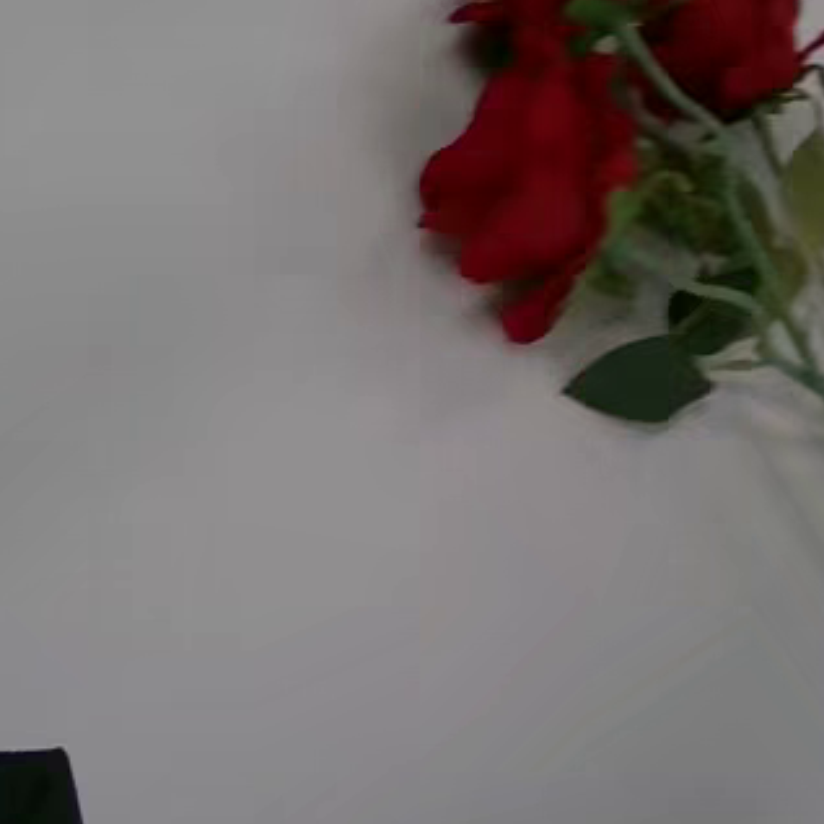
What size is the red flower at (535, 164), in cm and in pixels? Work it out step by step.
Physical span ~ 8.5 cm
Edges: (470, 278), (599, 56)
Apparent span = sqrt((599 - 470)**2 + (278 - 56)**2) = 257 px
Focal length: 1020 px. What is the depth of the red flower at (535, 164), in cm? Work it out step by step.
Depth = focal length * physical span / apparent span = 1020 * 8.5 / 257 = 33.7 cm
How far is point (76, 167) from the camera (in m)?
0.310
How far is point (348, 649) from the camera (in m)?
0.292
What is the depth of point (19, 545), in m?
0.263
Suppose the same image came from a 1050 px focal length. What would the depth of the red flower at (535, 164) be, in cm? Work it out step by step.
Depth = focal length * physical span / apparent span = 1050 * 8.5 / 257 = 34.7 cm
